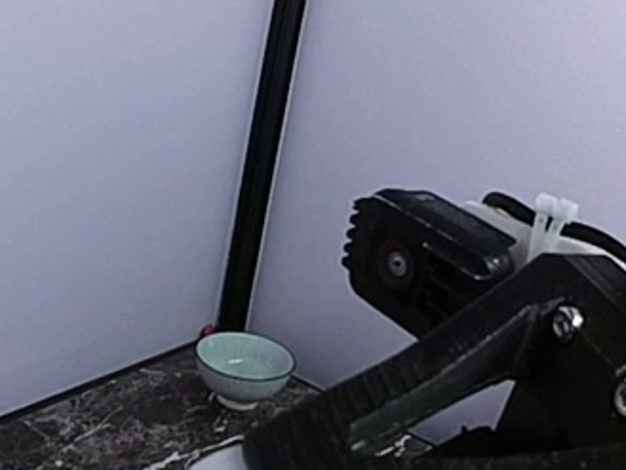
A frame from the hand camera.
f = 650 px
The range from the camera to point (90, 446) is 58 centimeters.
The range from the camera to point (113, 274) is 72 centimeters.
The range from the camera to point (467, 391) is 11 centimeters.
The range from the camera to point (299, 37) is 84 centimeters.
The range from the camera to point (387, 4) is 77 centimeters.
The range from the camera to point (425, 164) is 77 centimeters.
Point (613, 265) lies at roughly 13 centimeters from the camera.
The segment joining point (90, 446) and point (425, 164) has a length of 49 centimeters.
